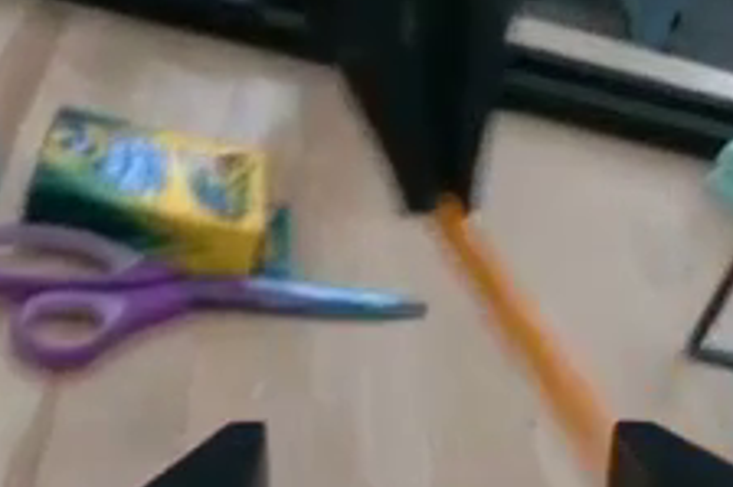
Input: Distance of the yellow-green crayon box near (152,187) relative to the purple-handled scissors near (129,292), in cm?
Output: Estimated: 5.2 cm.
Input: The yellow-green crayon box — real length, in cm?
Output: 9.6 cm end to end.
